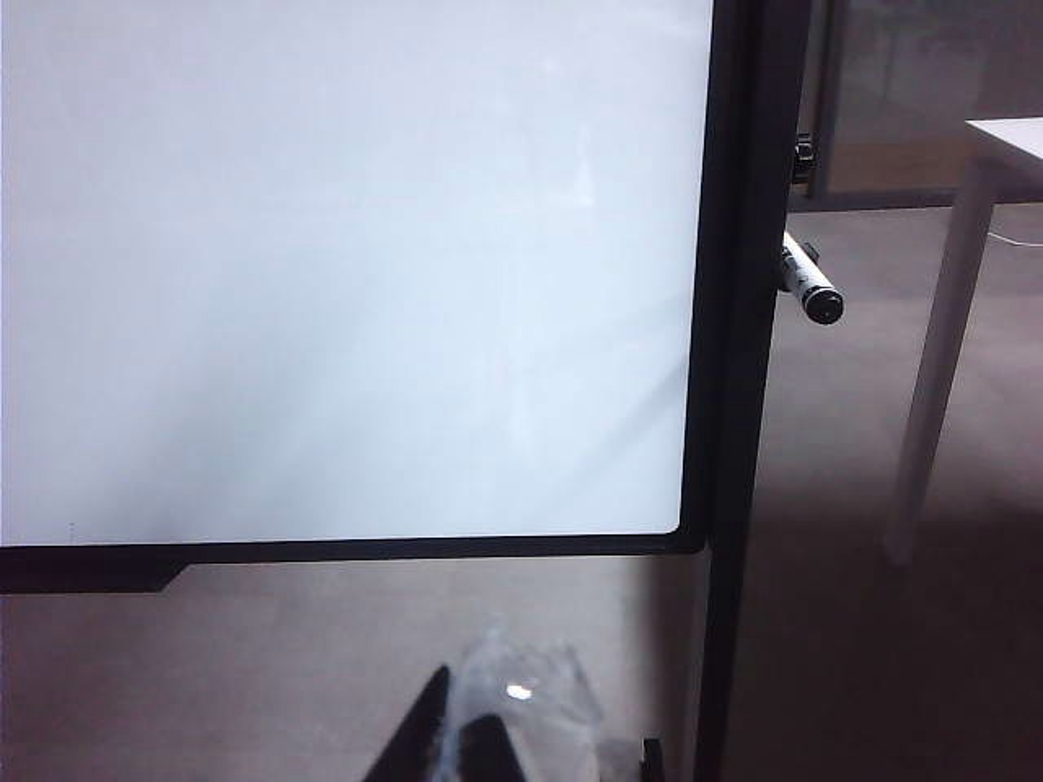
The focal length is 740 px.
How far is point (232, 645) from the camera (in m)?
1.301
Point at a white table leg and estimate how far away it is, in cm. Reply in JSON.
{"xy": [946, 326], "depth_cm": 115.6}
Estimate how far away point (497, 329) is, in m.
0.390
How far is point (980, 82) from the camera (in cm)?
265.4
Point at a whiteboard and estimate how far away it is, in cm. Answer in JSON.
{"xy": [343, 261], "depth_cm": 37.3}
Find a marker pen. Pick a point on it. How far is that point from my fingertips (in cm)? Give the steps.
Where the fingertips would meet: at (461, 677), depth: about 9.6 cm
Marker pen: at (812, 281), depth: about 35.4 cm
Ahead = object depth - fingertip depth = 35.4 - 9.6 = 25.8 cm
Right of the fingertips: about 14.3 cm
Down from the fingertips: about -8.8 cm
Distance = sqrt(ahead^2 + right^2 + down^2) = sqrt(25.8^2 + 14.3^2 + (-8.8)^2) = 30.8 cm
